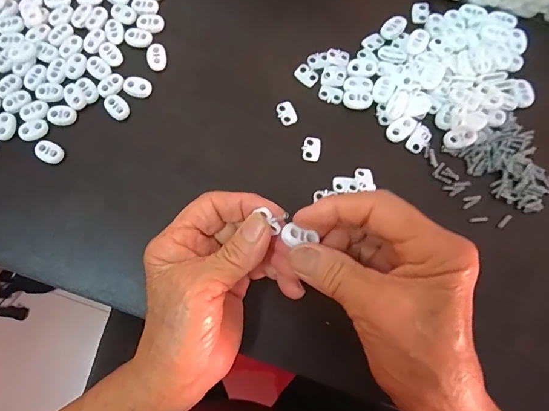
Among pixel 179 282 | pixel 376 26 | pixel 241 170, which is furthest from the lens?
pixel 376 26

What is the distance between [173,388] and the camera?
21.4 cm

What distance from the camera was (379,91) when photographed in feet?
1.066

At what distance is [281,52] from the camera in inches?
13.03

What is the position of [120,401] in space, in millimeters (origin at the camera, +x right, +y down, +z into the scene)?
(-89, 113, 220)

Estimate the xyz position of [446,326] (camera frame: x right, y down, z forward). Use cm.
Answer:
(7.4, 5.3, 18.9)

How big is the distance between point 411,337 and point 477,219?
16.0cm

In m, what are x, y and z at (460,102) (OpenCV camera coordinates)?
(0.138, -0.078, 0.326)

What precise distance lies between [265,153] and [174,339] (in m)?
0.159

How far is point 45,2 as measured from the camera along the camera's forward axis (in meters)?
0.316

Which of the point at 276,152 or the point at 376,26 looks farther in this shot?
the point at 376,26

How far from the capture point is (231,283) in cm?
21.9

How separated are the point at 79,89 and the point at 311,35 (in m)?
0.194

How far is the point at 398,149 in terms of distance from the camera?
322 millimetres

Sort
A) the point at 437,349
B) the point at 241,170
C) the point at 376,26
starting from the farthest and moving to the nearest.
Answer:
1. the point at 376,26
2. the point at 241,170
3. the point at 437,349

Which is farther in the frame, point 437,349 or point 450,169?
point 450,169

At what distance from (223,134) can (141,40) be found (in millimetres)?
106

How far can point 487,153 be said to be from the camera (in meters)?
0.325

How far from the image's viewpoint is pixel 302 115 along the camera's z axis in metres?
0.321

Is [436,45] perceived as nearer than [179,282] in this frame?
No

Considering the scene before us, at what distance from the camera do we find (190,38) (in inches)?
12.92

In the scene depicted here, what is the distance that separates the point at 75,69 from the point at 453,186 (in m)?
0.306

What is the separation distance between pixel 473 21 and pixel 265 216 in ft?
0.841
